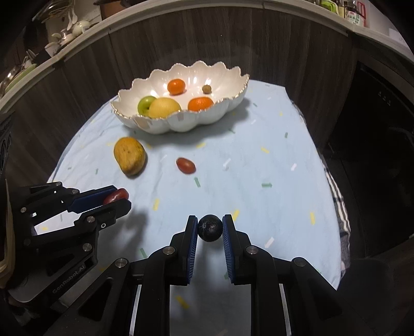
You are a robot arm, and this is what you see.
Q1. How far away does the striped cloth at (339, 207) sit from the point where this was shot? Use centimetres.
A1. Approx. 16.3cm.

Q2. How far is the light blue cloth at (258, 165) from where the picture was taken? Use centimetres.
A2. Approx. 20.9cm.

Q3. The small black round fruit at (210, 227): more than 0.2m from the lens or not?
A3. No.

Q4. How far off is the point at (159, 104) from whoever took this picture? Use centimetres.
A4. Approx. 23.8cm.

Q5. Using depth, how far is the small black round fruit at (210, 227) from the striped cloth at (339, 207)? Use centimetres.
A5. Approx. 18.4cm.

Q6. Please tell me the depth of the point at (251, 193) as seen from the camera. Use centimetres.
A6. Approx. 18.5cm.

